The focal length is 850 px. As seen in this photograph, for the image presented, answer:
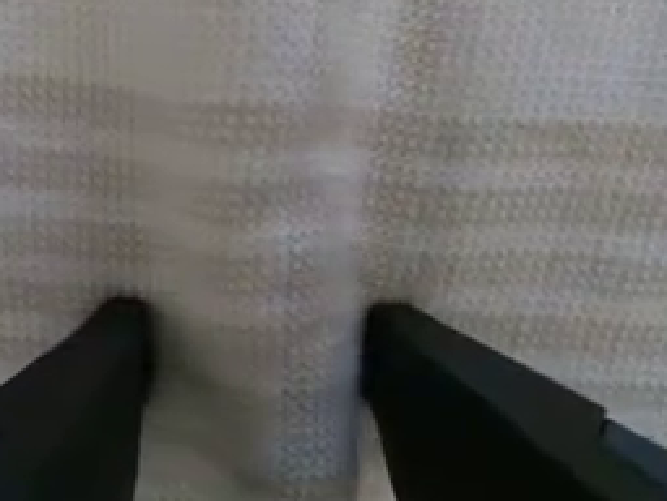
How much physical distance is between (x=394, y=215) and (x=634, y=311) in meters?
0.032

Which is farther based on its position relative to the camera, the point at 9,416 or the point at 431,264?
the point at 431,264

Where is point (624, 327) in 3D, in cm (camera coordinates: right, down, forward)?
(3.4, 0.9, 11.3)

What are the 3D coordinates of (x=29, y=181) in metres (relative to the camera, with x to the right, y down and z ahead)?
(-0.038, -0.008, 0.100)

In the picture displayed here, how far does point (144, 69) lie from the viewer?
0.096 meters

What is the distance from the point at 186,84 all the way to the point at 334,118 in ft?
0.059

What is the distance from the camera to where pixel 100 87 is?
0.098 meters

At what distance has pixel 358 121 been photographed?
0.102m

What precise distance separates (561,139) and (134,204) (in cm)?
5.1

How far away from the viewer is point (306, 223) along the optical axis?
10.0 centimetres

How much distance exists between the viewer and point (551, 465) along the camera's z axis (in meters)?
0.071

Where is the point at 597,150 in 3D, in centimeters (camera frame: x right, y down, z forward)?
(3.0, -1.2, 10.7)

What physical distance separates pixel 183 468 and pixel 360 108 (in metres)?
0.052

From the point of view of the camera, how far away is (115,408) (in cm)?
8.3

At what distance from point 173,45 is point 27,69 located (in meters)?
0.019

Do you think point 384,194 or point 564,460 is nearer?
point 564,460

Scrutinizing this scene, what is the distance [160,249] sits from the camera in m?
0.103

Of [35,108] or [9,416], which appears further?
[35,108]

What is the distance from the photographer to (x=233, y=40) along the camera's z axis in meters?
0.092

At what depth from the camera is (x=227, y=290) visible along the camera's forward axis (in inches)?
3.99

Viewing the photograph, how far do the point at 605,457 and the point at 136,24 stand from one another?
64 millimetres
